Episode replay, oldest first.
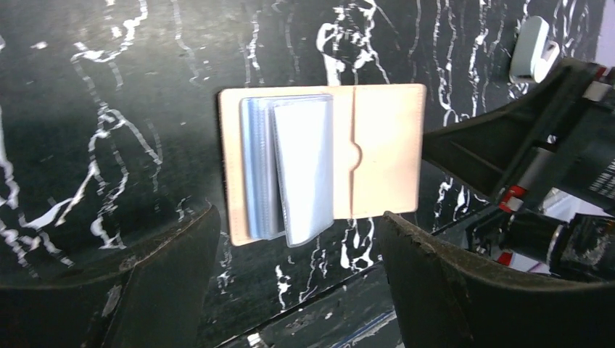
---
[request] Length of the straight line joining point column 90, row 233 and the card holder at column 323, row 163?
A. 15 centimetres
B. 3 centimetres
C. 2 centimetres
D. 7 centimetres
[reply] A
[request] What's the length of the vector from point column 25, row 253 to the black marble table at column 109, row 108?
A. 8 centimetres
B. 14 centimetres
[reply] A
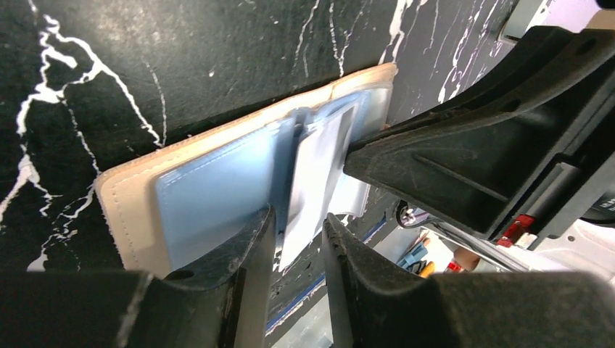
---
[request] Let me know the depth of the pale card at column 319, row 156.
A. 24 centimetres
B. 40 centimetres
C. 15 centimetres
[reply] C
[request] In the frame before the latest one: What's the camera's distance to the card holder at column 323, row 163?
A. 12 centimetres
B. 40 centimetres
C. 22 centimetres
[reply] C
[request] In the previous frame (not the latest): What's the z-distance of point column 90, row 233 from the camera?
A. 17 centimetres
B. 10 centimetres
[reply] A
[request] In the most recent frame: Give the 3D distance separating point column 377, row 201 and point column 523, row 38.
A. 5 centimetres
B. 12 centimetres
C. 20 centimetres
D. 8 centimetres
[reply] C
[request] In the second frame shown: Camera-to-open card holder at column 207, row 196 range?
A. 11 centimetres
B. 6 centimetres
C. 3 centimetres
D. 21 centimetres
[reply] A
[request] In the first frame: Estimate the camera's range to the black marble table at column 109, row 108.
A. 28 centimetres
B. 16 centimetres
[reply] B
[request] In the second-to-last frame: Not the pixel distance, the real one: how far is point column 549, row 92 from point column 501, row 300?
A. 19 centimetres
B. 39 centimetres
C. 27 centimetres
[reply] A
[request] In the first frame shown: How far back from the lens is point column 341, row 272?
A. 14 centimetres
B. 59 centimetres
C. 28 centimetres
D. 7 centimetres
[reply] C
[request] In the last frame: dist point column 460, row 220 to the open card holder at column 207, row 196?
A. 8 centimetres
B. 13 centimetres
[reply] B
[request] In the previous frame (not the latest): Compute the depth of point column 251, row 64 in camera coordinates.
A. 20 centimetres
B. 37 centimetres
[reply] A
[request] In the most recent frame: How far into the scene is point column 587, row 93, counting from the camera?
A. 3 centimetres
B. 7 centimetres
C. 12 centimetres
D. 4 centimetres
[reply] C
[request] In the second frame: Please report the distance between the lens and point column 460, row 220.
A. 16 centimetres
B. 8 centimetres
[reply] A
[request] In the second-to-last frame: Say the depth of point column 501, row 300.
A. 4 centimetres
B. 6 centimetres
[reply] B
